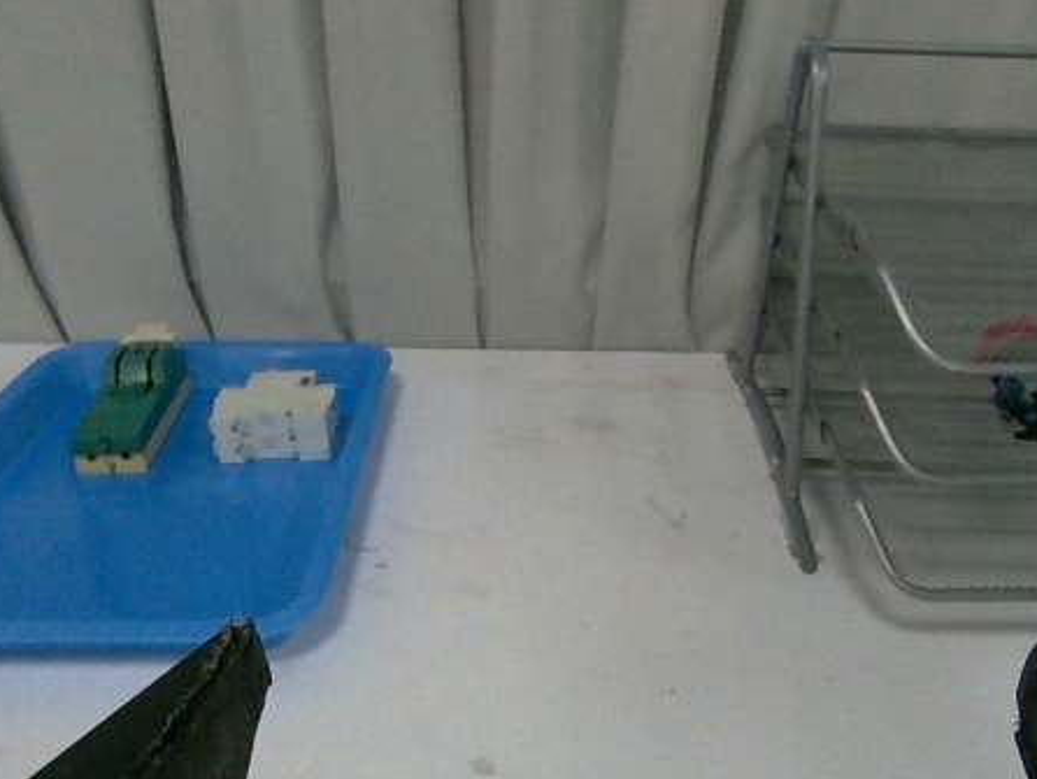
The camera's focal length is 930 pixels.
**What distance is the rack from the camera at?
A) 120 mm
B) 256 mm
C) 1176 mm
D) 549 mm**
D

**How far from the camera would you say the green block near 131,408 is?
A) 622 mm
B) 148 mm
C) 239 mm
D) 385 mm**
A

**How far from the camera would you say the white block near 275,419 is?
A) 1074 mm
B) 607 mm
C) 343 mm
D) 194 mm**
B

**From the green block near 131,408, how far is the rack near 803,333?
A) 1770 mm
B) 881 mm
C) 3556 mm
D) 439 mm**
D

